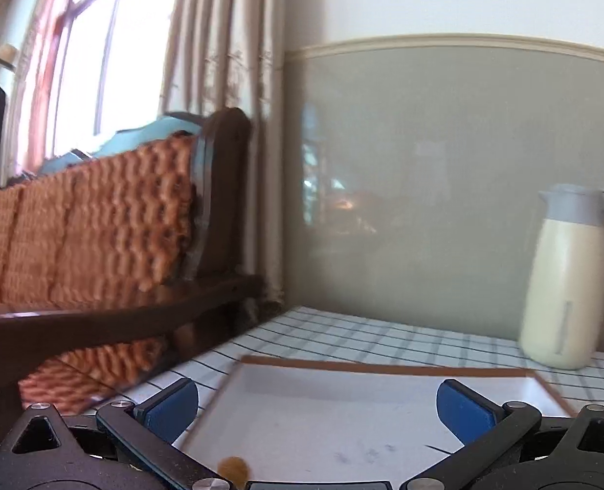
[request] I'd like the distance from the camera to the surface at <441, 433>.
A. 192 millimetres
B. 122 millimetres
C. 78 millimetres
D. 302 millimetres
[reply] D
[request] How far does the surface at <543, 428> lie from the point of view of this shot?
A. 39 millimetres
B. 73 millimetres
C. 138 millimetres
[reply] B
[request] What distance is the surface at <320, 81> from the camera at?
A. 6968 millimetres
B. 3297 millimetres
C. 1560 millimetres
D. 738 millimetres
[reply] D
